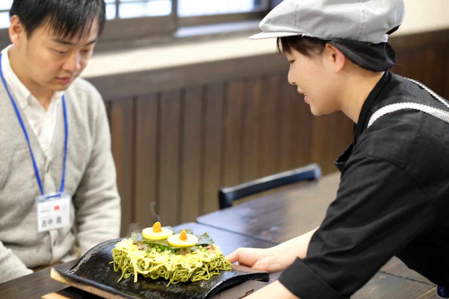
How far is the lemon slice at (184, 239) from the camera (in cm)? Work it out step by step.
Opposite edges: (167, 238), (197, 238)
True size: about 4.9 cm
Apparent size = 197 - 167 = 30 px
Focal length: about 1090 px
Depth = focal length * true size / apparent size = 1090 * 4.9 / 30 = 178.0 cm
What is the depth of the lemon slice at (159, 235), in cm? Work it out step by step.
Opposite edges: (142, 233), (173, 233)
True size: about 5.0 cm
Apparent size = 173 - 142 = 31 px
Depth = focal length * true size / apparent size = 1090 * 5.0 / 31 = 175.8 cm
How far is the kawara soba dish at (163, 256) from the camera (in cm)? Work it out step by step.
Opposite edges: (112, 253), (232, 265)
True size: about 19.2 cm
Apparent size = sqrt((232 - 112)^2 + (265 - 253)^2) = 121 px
Depth = focal length * true size / apparent size = 1090 * 19.2 / 121 = 173.0 cm
